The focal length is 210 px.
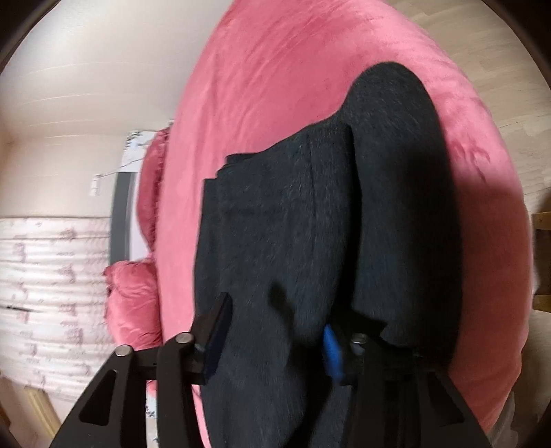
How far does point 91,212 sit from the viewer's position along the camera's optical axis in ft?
4.524

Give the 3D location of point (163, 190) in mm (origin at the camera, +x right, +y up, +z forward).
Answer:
(-441, 200, 782)

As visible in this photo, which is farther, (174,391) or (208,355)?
(208,355)

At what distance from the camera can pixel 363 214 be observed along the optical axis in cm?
8.6

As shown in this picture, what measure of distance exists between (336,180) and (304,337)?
76 mm

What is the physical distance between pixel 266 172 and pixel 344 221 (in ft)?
0.209

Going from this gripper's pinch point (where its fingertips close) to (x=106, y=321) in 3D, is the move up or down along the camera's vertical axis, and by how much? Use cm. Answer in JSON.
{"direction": "down", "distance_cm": 59.8}

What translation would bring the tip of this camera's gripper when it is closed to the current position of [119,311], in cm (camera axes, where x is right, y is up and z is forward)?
(-83.4, -36.1, 77.5)

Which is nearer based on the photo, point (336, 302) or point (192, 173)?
point (336, 302)

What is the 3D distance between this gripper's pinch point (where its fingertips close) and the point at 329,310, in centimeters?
4.8

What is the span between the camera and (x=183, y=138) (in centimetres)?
43.9

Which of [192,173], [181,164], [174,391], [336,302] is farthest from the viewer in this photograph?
[181,164]

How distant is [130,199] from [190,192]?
5.450 feet

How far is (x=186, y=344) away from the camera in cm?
7.1

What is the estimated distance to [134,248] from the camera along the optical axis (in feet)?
4.991

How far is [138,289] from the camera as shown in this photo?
35.49 inches

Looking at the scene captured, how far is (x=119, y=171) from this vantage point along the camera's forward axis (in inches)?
59.15

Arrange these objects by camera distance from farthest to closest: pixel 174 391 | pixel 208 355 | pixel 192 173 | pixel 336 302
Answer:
1. pixel 192 173
2. pixel 336 302
3. pixel 208 355
4. pixel 174 391

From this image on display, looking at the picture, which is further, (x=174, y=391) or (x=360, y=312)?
(x=360, y=312)

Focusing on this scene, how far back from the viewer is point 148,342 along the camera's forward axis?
0.860 metres

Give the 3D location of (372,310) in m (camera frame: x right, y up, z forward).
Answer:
(0.043, -0.030, 0.078)

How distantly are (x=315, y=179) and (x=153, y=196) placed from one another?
1.130 meters

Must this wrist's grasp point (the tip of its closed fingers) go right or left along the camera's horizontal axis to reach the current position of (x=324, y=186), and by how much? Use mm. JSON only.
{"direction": "right", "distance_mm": 23}

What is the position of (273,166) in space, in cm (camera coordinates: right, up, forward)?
(0.2, 4.3, 12.2)

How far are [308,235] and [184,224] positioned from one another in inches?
12.18

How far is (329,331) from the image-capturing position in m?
0.083

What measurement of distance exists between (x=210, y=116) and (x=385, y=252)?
300 mm
